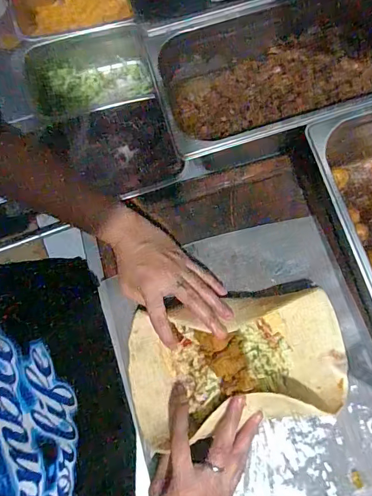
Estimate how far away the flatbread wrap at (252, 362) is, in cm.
44.7
